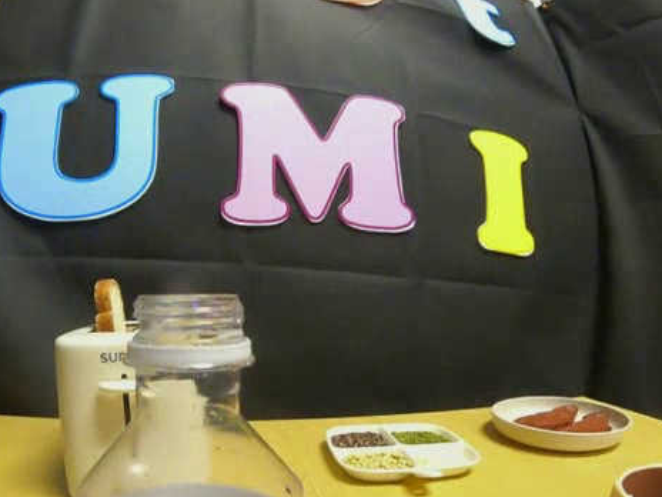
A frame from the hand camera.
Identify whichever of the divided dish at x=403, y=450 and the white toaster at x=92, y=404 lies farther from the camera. The divided dish
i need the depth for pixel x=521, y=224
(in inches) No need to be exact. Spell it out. Thirty-seven inches
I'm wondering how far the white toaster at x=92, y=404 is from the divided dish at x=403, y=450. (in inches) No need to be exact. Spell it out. Thirteen inches
